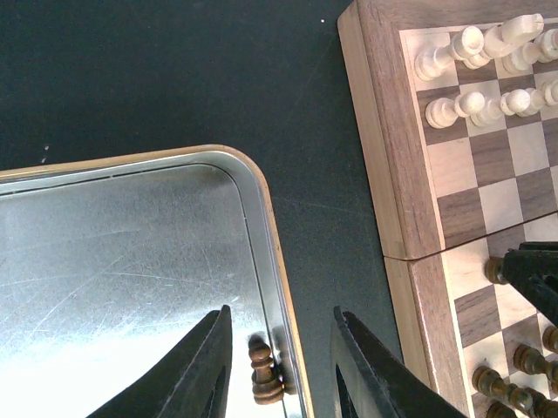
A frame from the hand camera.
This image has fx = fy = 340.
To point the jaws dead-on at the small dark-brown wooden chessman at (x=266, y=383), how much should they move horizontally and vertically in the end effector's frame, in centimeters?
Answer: The gripper should go 0.8 cm left and 7.9 cm down.
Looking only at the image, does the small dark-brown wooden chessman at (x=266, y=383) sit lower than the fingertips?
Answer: Yes.
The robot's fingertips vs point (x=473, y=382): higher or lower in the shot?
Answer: In the shot, the robot's fingertips appear higher than point (x=473, y=382).
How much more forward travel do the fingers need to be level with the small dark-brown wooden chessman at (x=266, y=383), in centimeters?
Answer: The small dark-brown wooden chessman at (x=266, y=383): 4.3 cm.
